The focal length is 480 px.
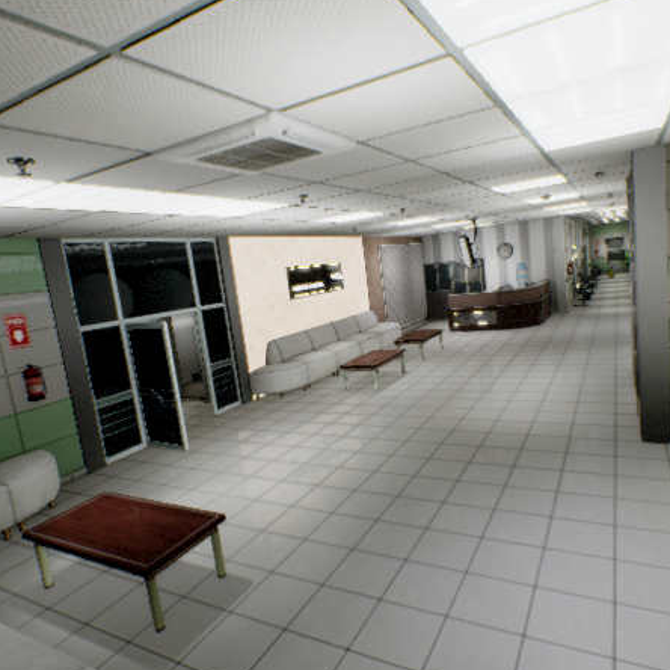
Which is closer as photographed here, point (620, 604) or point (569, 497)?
point (620, 604)

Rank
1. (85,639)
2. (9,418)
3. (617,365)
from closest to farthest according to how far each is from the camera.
(85,639), (9,418), (617,365)

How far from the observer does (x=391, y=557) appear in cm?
399

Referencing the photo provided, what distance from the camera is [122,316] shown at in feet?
24.8

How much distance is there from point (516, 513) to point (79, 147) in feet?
14.6

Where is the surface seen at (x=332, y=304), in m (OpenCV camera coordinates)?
(-0.03, -0.80, 12.82)

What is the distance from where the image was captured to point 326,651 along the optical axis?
10.1 ft

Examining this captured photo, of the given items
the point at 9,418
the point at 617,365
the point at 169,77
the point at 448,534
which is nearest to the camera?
the point at 169,77

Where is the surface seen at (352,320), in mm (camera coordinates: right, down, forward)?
(505, -378, 13295)

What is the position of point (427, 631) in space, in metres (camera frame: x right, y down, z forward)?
(0.62, 1.96, 3.14)

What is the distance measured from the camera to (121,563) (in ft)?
11.4

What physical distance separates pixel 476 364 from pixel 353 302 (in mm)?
4454

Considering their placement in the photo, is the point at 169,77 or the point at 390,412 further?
the point at 390,412

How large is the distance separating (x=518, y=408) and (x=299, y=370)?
439 cm

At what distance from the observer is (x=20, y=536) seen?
5.27 metres

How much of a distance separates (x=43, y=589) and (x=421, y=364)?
336 inches

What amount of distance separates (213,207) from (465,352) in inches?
320

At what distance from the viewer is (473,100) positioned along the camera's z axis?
284 cm

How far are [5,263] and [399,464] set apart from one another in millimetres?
5488

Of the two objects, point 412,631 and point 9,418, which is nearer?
point 412,631

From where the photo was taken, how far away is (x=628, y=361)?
9171 millimetres

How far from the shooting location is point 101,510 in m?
4.40

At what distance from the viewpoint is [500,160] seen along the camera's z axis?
484 cm
